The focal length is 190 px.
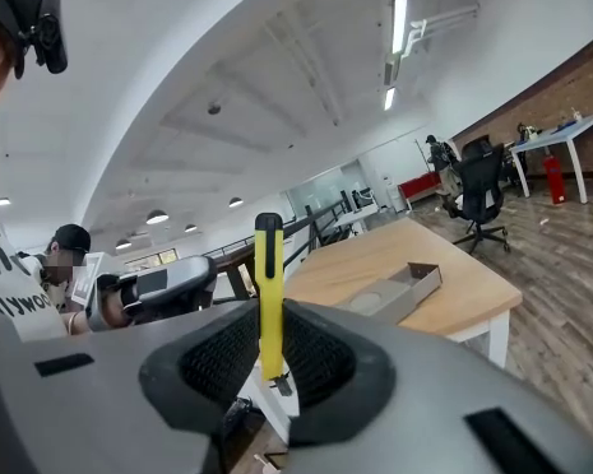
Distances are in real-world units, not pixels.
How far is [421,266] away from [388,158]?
5.425 meters

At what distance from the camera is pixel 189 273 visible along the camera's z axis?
0.164 metres

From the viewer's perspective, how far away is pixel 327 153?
5635 millimetres

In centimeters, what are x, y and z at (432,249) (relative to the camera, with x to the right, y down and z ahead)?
(55.2, 6.4, 72.3)

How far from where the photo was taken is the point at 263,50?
1900 mm

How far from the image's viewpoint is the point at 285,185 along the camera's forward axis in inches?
253.06

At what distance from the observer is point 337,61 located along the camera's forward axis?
2.588 meters

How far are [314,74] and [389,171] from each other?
3365 mm

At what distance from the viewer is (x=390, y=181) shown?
16.411ft

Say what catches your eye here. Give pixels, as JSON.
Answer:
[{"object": "yellow utility knife", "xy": [268, 292]}]

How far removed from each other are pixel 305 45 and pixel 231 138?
272.3cm

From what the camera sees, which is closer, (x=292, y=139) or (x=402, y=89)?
(x=402, y=89)

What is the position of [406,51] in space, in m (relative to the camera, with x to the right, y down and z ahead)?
(1.792, -2.673, 1.952)

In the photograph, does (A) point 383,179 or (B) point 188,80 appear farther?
(A) point 383,179

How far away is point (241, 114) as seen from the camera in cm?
326.3

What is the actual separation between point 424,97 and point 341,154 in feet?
9.479

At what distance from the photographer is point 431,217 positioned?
11.360ft
